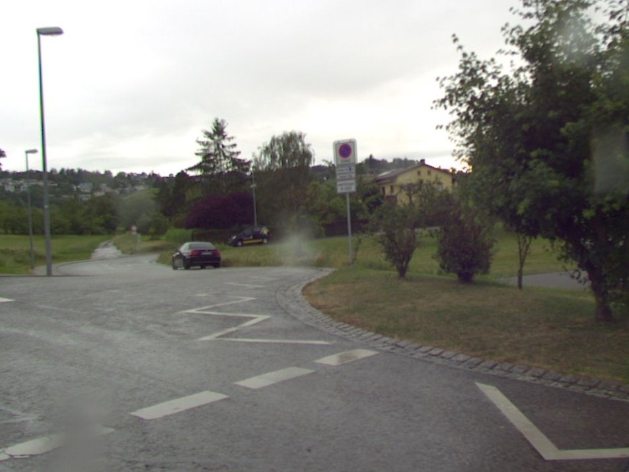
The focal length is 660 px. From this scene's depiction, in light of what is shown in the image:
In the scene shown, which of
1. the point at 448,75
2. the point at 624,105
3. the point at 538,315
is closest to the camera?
the point at 624,105

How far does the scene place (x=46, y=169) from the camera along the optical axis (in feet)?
72.6

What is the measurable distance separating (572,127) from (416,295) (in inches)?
198

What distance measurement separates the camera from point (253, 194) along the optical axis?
74287mm

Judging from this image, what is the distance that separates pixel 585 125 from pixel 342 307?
16.9 feet

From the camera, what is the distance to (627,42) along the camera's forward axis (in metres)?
6.20

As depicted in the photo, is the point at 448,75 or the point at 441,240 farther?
the point at 441,240

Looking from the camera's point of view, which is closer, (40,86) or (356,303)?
(356,303)

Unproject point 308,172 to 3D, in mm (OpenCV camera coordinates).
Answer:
(-463, -6910, 73215)

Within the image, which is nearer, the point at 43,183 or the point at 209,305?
the point at 209,305

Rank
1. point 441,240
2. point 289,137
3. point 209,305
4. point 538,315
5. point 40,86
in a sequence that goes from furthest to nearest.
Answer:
point 289,137 > point 40,86 > point 441,240 > point 209,305 > point 538,315

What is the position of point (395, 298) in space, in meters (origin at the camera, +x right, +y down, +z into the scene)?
(1.31, 0.97, 10.47)

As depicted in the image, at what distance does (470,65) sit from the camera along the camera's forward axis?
250 inches

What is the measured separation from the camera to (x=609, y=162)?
6370 mm

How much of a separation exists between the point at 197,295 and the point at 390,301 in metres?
4.20

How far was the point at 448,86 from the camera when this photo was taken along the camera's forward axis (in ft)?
21.9

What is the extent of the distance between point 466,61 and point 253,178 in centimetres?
6958

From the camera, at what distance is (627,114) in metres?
5.82

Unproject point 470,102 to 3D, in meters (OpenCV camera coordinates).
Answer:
(1.69, -1.40, 6.93)

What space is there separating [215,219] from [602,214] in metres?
63.5

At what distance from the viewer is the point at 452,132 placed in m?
7.91

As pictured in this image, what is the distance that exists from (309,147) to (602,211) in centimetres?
7025

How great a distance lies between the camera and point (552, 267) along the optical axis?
97.4 feet
